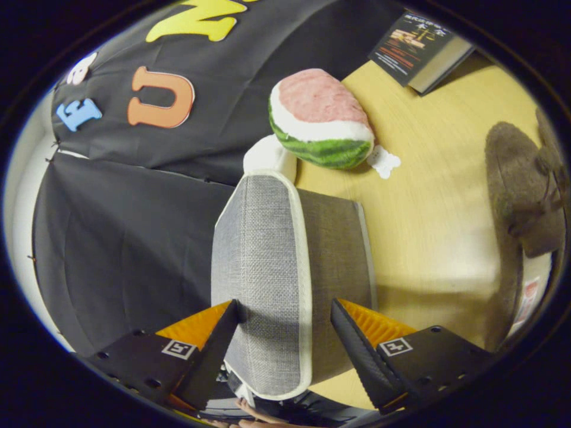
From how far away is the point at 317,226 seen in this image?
0.193 metres

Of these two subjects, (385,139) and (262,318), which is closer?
(262,318)

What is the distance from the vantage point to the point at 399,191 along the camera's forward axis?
222 millimetres

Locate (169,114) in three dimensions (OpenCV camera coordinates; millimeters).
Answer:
(-458, -452, 548)

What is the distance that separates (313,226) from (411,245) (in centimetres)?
12.8

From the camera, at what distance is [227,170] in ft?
3.012

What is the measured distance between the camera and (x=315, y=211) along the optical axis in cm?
19.9

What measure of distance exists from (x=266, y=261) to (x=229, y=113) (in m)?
0.671

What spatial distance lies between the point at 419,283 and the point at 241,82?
71.0 cm

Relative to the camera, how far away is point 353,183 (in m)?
0.303

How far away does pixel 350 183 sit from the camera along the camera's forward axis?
30.9 centimetres

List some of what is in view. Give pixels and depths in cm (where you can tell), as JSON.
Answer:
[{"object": "brown shoe", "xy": [528, 191]}, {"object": "grey fabric storage box", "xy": [272, 262], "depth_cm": 14.1}, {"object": "book", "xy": [417, 47]}, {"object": "wooden table", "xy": [433, 196], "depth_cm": 17.6}, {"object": "plush watermelon slice", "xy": [320, 118], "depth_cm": 22.5}]

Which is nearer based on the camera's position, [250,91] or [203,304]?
[250,91]

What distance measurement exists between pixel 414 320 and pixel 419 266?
0.079 metres

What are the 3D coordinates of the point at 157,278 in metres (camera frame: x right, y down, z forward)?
(-0.654, 0.370, 0.758)

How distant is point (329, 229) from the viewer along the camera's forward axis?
0.202 m

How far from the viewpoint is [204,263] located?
88.8 centimetres

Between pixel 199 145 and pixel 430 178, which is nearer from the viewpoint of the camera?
pixel 430 178
